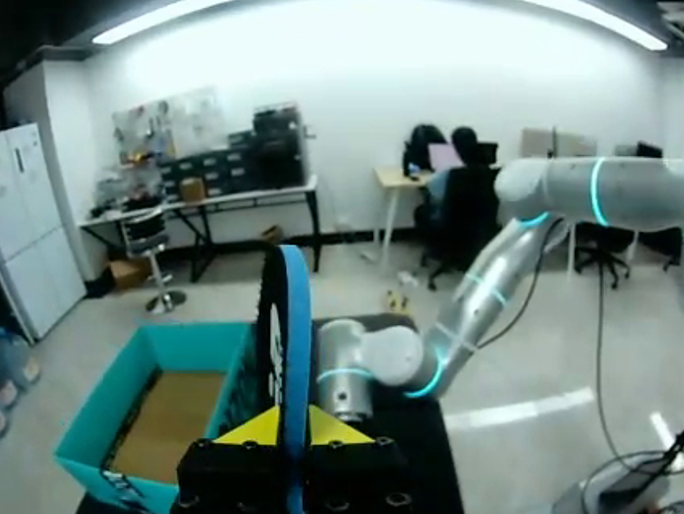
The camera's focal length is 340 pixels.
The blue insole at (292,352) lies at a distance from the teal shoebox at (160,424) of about 0.70 m.
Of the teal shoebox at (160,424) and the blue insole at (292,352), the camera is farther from the teal shoebox.
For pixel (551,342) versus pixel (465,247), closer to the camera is pixel (551,342).
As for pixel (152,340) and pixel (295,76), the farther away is pixel (295,76).
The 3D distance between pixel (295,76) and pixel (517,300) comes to 2.59 m.
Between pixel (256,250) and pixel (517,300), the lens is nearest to pixel (517,300).
